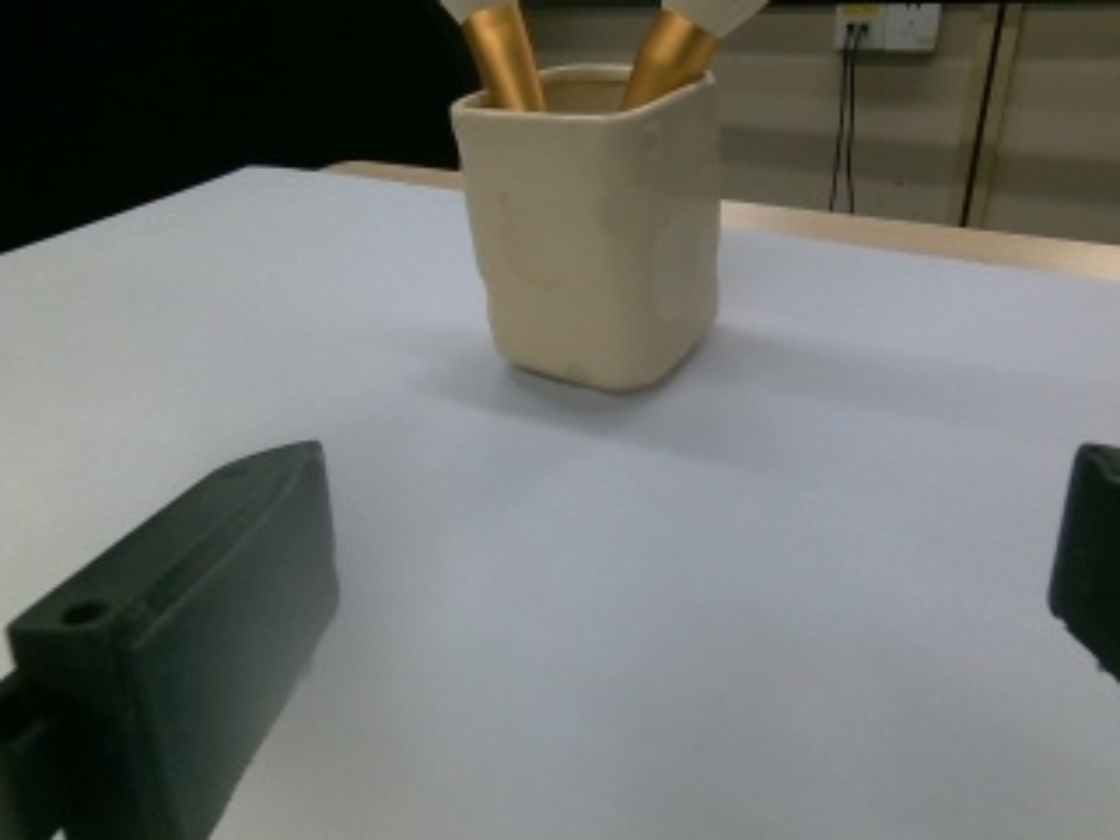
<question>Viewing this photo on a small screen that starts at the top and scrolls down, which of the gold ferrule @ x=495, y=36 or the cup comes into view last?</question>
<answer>The cup.</answer>
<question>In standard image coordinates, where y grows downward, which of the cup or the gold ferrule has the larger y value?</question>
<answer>The cup.</answer>
